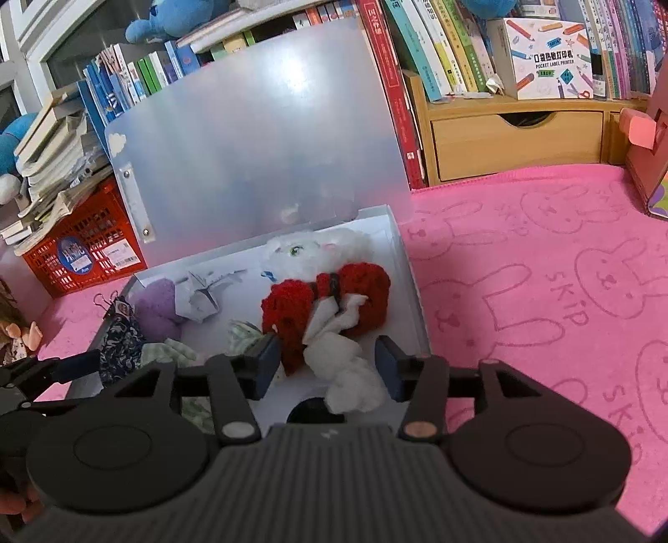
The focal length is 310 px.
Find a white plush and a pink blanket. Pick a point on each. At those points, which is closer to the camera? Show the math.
White plush: pixel (300, 255), depth: about 22.7 cm
Pink blanket: pixel (541, 270), depth: about 19.9 cm
Comparison: 19.9 < 22.7
Closer: pink blanket
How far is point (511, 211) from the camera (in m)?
0.260
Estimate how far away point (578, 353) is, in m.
0.141
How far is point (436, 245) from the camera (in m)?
0.257
